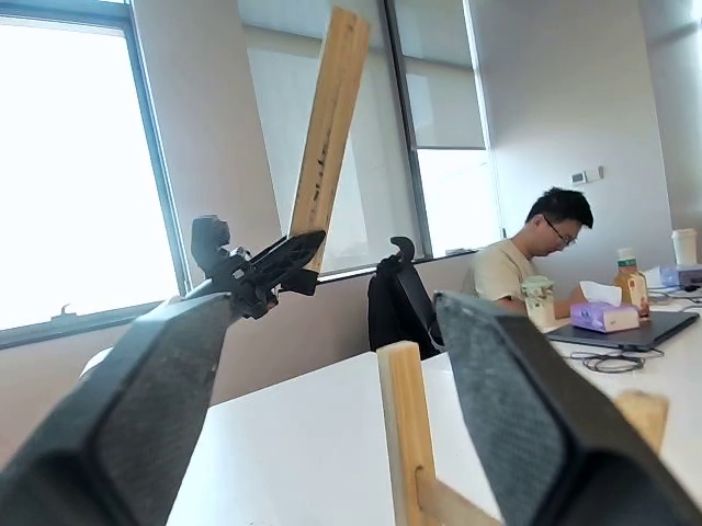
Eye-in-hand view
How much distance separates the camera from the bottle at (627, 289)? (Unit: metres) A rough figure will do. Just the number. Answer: 0.84
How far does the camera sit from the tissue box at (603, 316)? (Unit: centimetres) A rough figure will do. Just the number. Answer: 81
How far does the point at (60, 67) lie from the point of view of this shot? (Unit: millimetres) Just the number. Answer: 1260
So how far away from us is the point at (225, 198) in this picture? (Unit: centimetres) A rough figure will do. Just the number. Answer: 147
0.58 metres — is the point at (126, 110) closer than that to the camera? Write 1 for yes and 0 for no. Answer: 0
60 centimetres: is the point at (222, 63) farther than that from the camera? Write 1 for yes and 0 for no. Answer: 1
